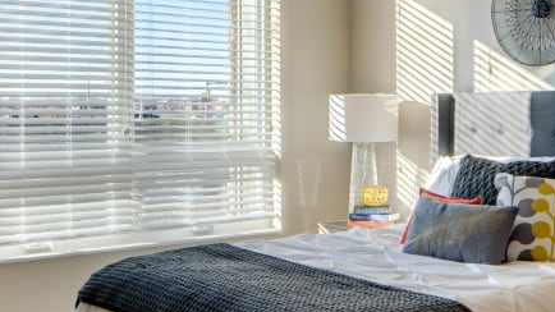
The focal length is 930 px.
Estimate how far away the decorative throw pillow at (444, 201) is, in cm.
379.5
